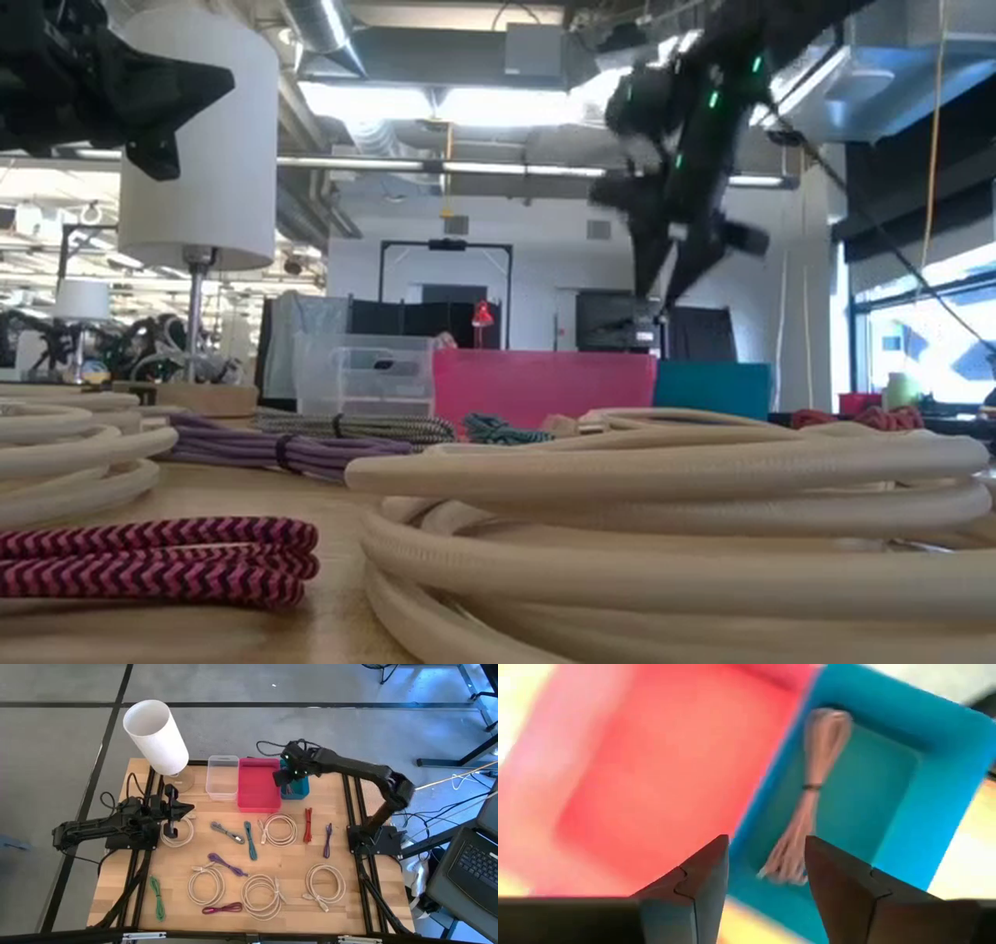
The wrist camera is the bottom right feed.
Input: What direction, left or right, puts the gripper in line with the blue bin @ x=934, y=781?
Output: right
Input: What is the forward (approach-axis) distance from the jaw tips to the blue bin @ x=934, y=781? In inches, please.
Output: 4.4
